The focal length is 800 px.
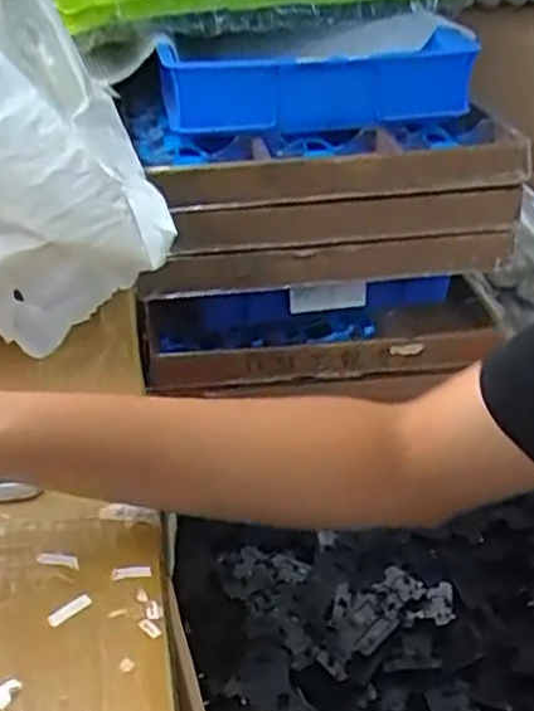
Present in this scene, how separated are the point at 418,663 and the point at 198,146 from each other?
24.66 inches

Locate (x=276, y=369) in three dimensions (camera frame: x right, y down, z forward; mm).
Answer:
(12, 19, 1013)

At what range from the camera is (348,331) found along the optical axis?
1079 millimetres

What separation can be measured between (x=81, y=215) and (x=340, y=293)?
24.62 inches

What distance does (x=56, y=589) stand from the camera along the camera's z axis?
34.7cm

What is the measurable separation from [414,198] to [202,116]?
261 millimetres

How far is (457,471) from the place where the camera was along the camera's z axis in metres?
0.37

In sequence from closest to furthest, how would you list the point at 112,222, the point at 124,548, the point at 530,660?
the point at 124,548 < the point at 112,222 < the point at 530,660

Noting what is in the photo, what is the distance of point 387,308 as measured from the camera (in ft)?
3.53

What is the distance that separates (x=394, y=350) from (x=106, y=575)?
718 mm

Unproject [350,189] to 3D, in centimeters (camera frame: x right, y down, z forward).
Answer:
(9.6, -18.7, 94.1)

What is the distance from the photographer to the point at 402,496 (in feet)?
1.26

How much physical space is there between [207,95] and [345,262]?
9.58 inches

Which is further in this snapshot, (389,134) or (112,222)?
(389,134)

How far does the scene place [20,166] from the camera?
1.348 feet

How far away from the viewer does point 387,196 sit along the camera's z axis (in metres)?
0.95

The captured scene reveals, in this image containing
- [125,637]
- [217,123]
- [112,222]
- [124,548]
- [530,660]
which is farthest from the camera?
[217,123]

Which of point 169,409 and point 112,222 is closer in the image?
point 169,409

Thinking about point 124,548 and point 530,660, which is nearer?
point 124,548

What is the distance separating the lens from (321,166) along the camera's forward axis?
937 millimetres

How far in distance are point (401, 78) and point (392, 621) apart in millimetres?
636

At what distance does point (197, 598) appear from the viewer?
3.054 feet

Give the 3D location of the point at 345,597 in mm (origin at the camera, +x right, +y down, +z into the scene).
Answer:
(85, 259, 836)
